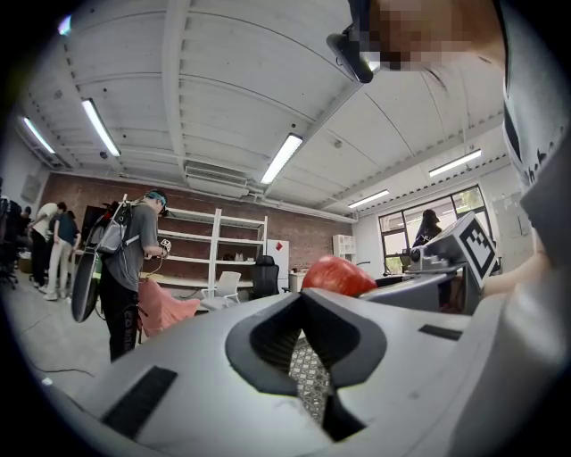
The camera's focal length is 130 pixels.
deeper object, the spot at pixel <252, 196> vs the spot at pixel <214, 183>	spot at pixel <252, 196>
measured depth of the spot at pixel <318, 213> (m)	4.0
the spot at pixel <338, 186> depth estimate (m)	3.2
the spot at pixel <365, 145> depth (m)	1.8
distance from camera to the spot at pixel <257, 280> (m)	2.1
the spot at pixel <409, 220> distance from lens (m)	3.4
